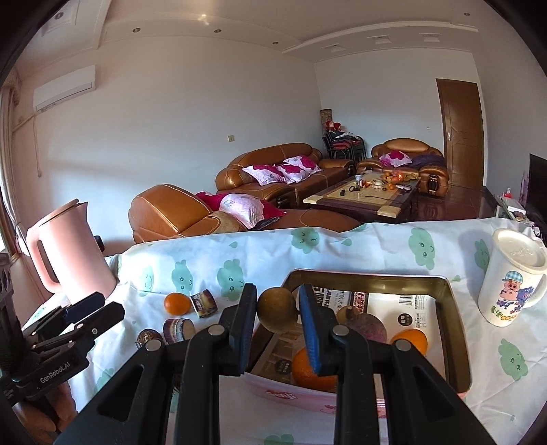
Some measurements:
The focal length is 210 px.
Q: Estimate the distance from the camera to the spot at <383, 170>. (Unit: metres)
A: 2.84 m
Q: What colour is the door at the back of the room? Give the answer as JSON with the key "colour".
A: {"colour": "brown"}
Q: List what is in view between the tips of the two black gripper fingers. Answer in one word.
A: fruit
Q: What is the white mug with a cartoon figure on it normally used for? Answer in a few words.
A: holding drinks
